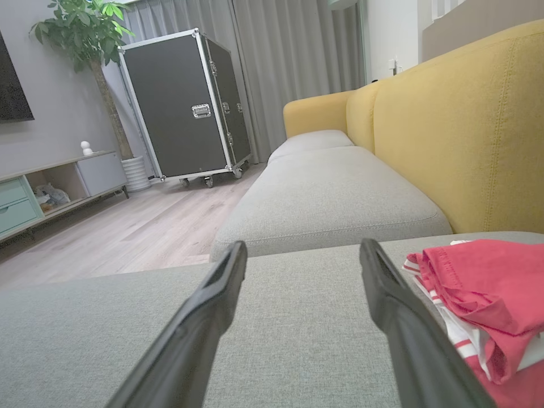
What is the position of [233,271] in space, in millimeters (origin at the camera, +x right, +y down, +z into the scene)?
(-13, 22, 93)

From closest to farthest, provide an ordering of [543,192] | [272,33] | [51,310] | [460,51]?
[51,310] < [543,192] < [460,51] < [272,33]

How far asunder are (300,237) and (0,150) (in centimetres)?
268.6

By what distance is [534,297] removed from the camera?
0.173m

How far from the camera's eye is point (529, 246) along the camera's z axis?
222 mm

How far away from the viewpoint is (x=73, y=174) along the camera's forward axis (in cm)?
249.8

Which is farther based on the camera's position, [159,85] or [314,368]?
[159,85]

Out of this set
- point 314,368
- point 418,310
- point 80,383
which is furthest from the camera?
point 80,383

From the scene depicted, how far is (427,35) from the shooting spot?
142.8cm

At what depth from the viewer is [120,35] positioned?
9.835ft

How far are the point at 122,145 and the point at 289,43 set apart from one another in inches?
85.83

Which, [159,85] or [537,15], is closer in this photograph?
[537,15]

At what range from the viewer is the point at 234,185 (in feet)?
8.871

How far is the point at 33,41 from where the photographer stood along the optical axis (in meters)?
2.630

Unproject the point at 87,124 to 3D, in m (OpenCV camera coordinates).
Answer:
(-1.888, -0.813, 3.093)

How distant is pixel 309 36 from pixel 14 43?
107.17 inches

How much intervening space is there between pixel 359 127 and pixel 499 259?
172.4 cm

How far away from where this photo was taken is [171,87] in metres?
2.546

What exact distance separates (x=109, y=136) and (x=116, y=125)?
0.263m

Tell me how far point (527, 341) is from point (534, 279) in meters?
0.065

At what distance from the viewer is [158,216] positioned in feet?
7.125

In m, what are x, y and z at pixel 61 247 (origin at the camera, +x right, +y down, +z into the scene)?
(-1.362, 0.288, 1.899)

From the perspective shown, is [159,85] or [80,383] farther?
[159,85]
